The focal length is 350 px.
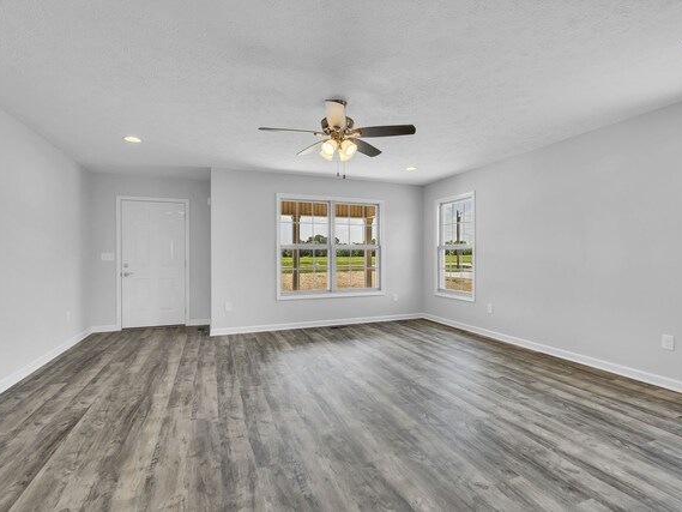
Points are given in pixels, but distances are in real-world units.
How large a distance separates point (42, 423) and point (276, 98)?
3000mm

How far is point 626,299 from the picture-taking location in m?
3.34

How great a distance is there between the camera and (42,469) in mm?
2007

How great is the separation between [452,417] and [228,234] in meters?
4.03

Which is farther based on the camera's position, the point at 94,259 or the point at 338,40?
the point at 94,259

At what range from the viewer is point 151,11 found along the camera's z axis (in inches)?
74.9

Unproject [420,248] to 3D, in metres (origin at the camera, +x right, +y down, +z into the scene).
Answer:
(1.52, -0.14, 6.58)

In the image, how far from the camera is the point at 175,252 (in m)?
5.94

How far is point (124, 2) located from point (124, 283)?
4.85 metres

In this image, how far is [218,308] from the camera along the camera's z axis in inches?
206

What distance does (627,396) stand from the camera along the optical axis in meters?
2.86

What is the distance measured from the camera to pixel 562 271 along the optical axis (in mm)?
3976

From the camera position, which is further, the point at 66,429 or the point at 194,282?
the point at 194,282

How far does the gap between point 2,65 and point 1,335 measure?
2.22m

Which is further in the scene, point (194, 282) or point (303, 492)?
point (194, 282)

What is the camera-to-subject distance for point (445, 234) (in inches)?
244

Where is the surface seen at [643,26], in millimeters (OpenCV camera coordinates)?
(1750, -1324, 1958)

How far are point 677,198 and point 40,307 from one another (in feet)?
20.8

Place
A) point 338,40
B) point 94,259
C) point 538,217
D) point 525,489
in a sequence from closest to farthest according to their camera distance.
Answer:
1. point 525,489
2. point 338,40
3. point 538,217
4. point 94,259

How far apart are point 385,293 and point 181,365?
11.7ft

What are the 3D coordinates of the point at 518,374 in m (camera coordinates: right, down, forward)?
(1.78, 1.19, 3.42)

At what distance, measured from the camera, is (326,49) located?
221 cm

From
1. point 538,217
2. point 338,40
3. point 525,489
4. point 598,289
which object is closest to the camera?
point 525,489
